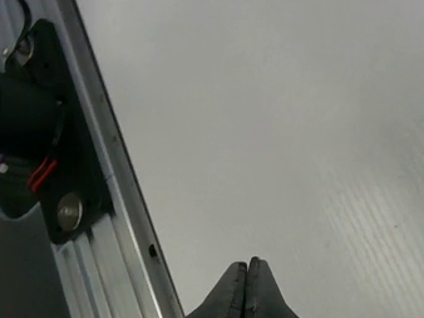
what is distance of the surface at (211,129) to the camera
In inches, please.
Around 12.9 in.
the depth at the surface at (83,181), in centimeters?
That's 39.0 cm.
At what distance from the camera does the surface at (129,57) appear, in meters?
I'd estimate 0.391 m.
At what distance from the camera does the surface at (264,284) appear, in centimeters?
Approximately 11.6 cm.
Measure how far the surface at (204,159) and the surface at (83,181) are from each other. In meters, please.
About 0.114 m apart.
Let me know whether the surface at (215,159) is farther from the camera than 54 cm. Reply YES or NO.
NO
